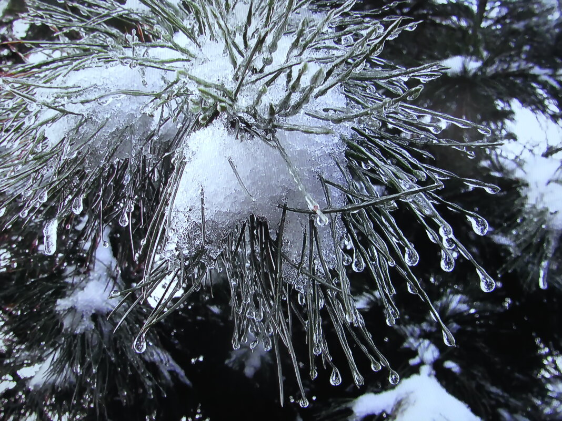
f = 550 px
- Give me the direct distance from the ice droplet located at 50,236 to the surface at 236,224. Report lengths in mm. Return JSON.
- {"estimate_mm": 75}
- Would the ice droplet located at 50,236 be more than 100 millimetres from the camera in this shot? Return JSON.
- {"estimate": true}
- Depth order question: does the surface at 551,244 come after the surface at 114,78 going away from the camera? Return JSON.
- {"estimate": true}
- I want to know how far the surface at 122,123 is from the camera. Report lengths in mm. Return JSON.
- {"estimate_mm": 236}
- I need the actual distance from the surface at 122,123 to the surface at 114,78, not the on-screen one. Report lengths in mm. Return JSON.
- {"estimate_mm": 20}
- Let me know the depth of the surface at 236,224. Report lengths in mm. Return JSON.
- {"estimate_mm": 233}
